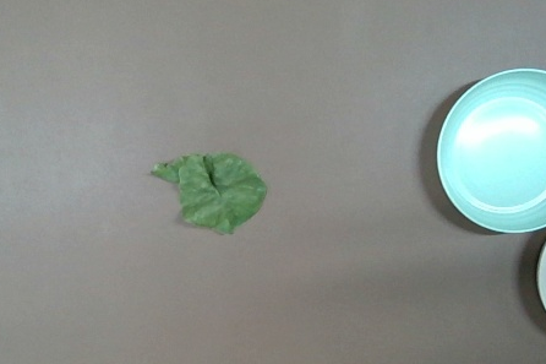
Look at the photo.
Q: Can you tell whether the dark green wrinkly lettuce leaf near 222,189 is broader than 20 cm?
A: no
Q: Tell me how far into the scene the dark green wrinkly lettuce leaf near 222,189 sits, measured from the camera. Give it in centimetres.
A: Approximately 60.6 cm.
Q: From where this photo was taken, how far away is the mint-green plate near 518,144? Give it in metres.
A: It's 0.593 m away.
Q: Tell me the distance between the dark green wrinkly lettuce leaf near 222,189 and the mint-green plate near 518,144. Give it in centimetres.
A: About 37.8 cm, straight-line.
